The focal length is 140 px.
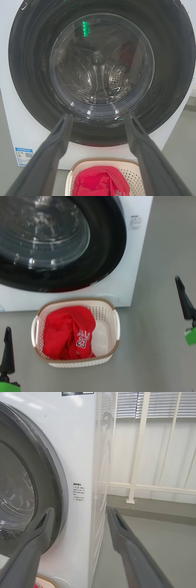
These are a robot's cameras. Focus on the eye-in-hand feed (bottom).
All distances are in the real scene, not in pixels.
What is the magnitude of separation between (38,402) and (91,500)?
25.0cm

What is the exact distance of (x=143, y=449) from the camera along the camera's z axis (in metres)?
1.101

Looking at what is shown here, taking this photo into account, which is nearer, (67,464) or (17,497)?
(67,464)

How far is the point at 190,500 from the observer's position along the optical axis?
125.0 centimetres

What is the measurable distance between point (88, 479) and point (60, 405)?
6.53 inches

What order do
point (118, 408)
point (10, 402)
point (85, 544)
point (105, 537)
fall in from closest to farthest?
point (10, 402) < point (85, 544) < point (105, 537) < point (118, 408)

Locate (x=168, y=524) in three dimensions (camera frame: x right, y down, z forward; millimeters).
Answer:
(508, 251, 1074)

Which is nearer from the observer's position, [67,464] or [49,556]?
[67,464]

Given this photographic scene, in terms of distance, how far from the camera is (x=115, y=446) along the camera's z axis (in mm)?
1117

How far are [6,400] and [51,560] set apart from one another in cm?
47.1

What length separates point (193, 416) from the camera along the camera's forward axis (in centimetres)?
97.4

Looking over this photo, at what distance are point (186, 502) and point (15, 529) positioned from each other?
132.2 cm

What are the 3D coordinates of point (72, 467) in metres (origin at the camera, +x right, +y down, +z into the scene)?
(-0.061, -0.053, 0.308)

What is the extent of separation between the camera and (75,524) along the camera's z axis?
1.185 ft

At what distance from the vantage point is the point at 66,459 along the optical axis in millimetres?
303

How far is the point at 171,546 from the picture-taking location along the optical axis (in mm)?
863

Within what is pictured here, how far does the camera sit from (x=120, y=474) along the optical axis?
1.200 meters

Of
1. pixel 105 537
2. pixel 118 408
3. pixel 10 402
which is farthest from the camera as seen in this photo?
pixel 118 408

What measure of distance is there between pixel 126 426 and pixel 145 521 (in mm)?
737

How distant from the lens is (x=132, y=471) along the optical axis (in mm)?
1177

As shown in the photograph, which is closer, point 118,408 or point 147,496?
point 118,408

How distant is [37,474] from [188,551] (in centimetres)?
91.6

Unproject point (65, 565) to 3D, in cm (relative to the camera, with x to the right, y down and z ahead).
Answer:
(-10.5, 24.6, 42.3)
